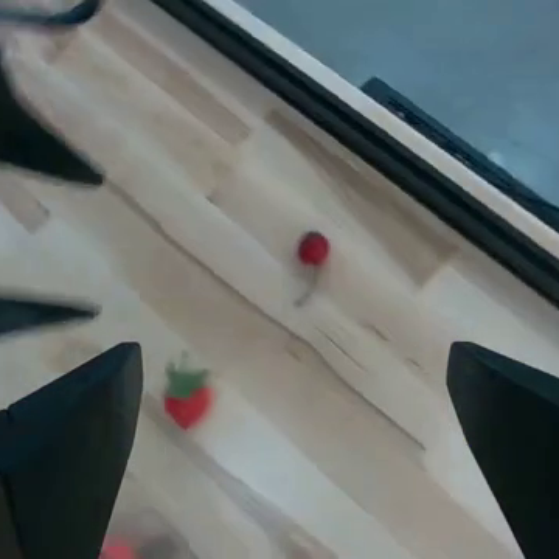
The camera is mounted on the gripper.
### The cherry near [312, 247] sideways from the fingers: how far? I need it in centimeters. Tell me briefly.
Roughly 2.4 centimetres right for the cherry near [312, 247].

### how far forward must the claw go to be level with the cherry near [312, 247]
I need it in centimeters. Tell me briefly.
23.9 centimetres or so.

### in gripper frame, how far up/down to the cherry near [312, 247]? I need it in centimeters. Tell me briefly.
Move 4.7 centimetres down.

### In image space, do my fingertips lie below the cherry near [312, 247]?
Yes.

